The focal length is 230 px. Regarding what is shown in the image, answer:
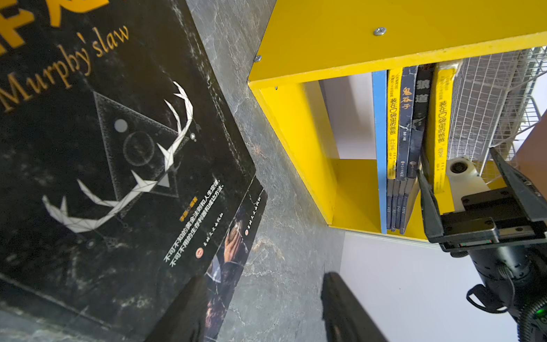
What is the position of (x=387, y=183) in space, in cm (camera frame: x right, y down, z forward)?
(19.9, 1.9, 42.7)

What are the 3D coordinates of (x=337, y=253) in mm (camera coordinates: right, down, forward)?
(203, 245, 791)

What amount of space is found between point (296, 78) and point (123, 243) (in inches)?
8.05

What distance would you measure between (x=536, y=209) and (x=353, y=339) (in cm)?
32.1

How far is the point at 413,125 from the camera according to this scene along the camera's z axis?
0.930ft

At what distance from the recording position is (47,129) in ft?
0.282

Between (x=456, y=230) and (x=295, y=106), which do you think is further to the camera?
(x=295, y=106)

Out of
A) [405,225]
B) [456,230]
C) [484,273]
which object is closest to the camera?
[456,230]

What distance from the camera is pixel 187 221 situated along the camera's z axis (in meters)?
0.153

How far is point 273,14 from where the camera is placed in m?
0.316

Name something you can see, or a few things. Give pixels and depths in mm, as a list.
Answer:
- black book (67,130): 91 mm

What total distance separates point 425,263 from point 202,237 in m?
0.901

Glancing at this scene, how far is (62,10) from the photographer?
8.4 centimetres

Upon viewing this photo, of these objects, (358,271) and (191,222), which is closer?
(191,222)

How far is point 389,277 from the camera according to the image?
84.0 cm

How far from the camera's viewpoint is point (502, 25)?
0.572 feet

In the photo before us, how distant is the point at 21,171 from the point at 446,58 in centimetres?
26.8

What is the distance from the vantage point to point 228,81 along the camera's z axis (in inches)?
9.39
